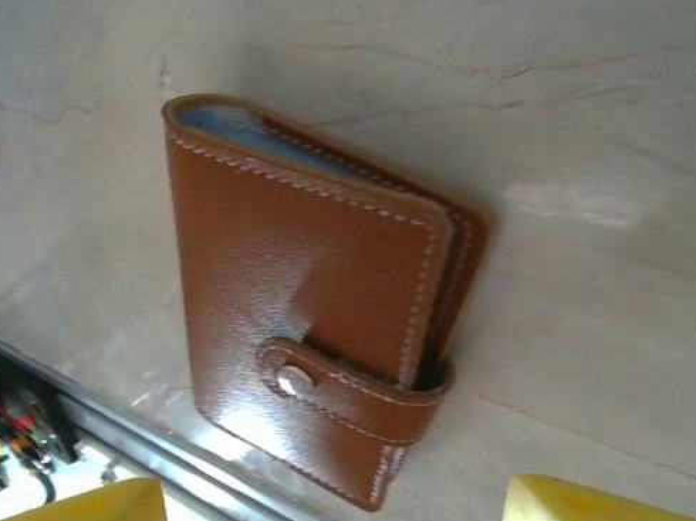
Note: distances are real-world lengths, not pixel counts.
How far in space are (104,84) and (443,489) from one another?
155 millimetres

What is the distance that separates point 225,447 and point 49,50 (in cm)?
16.3

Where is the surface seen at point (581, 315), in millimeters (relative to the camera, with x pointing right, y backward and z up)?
(47, -114, -11)

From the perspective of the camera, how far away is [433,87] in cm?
10.7

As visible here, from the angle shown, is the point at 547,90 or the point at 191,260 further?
the point at 191,260

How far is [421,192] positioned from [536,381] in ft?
0.172

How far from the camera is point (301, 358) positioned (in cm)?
13.0

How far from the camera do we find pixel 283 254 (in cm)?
12.0

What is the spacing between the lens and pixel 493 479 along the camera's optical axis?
153mm

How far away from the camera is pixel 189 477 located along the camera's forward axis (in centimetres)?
27.5

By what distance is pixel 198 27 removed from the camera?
0.130 metres

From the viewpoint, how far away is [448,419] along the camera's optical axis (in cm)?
15.1

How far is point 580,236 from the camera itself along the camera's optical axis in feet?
0.350

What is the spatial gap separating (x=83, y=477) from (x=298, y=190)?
0.360 meters

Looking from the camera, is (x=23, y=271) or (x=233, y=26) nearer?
(x=233, y=26)

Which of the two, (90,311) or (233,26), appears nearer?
(233,26)

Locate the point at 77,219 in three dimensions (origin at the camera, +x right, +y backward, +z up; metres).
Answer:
(-0.101, -0.204, 0.015)

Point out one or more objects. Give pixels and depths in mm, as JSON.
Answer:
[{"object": "metal snap", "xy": [293, 378], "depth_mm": 135}]
